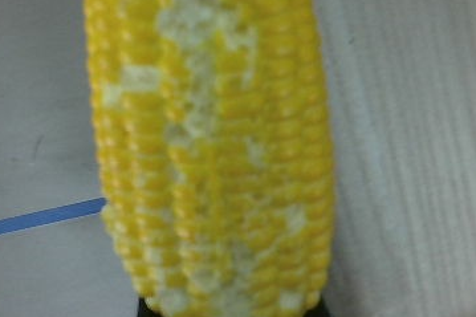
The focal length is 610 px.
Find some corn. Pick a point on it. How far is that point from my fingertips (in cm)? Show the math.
Where the fingertips would meet: at (224, 301), depth ≈ 16.0 cm
Corn: at (207, 74), depth ≈ 11.7 cm
Forward = object depth − fingertip depth = 11.7 − 16.0 = -4.3 cm
Right of the fingertips ≈ -0.7 cm
Down from the fingertips ≈ -5.9 cm
Total distance = √(forward² + right² + down²) = √((-4.3)² + (-0.7)² + (-5.9)²) = 7.3 cm
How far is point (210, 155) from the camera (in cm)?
12.0
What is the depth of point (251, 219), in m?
0.123
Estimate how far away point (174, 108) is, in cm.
11.8
